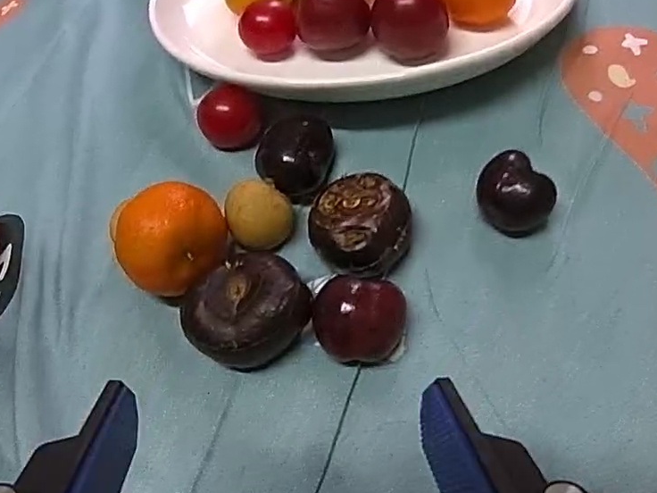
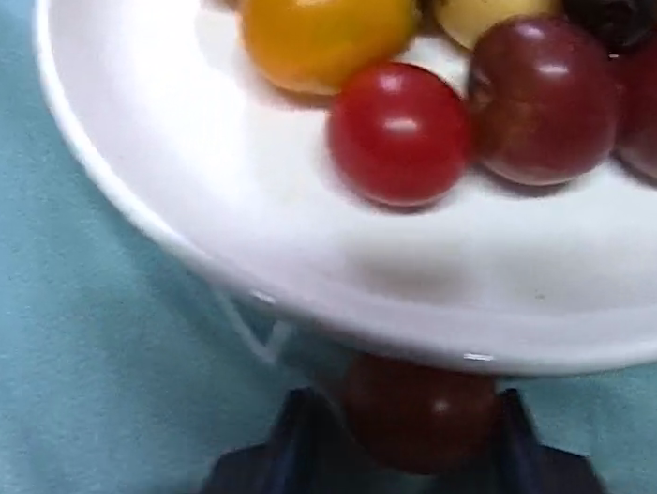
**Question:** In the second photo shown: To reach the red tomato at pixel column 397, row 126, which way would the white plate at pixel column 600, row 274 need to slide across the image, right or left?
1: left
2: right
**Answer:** 1

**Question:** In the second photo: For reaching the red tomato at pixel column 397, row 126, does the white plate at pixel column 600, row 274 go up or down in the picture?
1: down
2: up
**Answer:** 2

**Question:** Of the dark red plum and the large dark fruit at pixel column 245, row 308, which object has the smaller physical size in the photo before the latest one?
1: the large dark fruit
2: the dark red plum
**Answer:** 2

